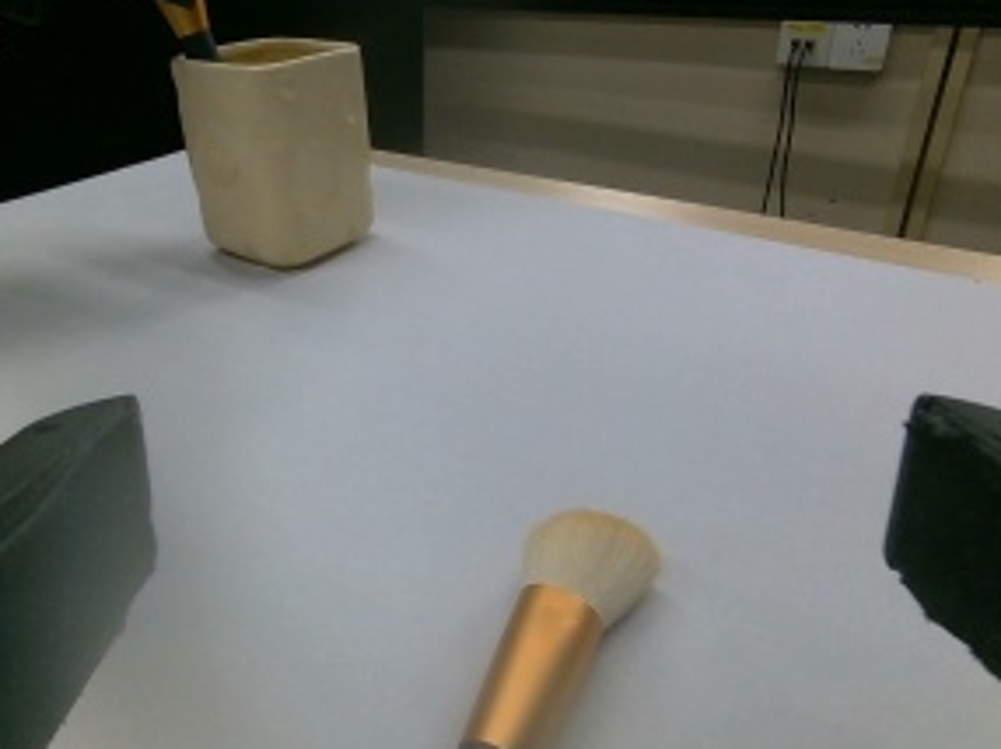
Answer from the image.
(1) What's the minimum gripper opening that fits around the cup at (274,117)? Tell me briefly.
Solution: About 9.6 centimeters.
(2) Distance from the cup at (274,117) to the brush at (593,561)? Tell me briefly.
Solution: About 28.0 centimeters, straight-line.
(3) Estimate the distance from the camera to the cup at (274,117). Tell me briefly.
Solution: Maybe 37.8 centimeters.
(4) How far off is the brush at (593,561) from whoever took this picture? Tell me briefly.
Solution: Its depth is about 20.0 centimeters.
